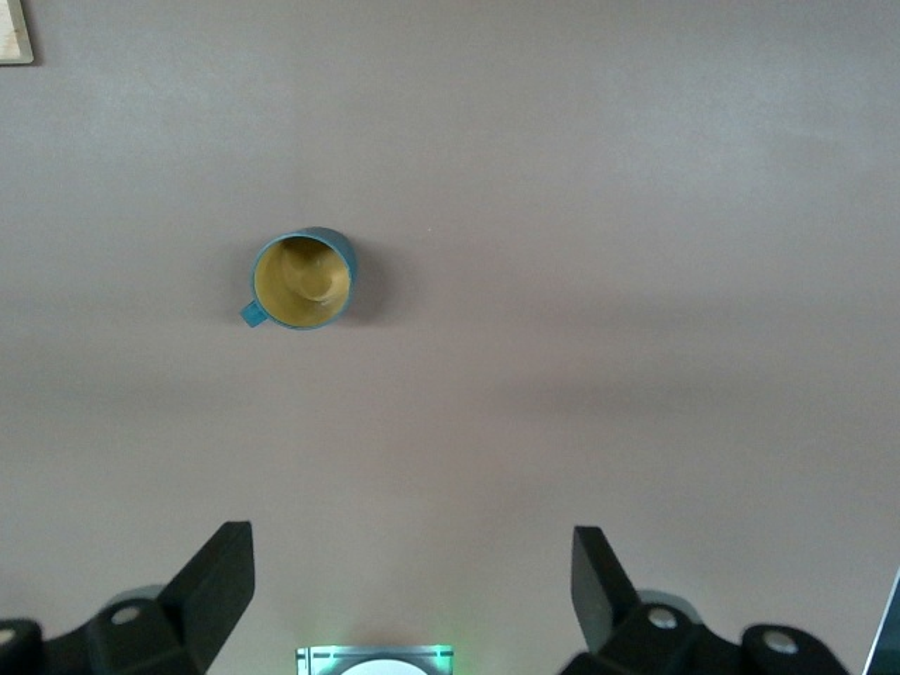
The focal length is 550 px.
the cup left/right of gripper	Left
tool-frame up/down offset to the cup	84 mm up
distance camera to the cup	538 mm
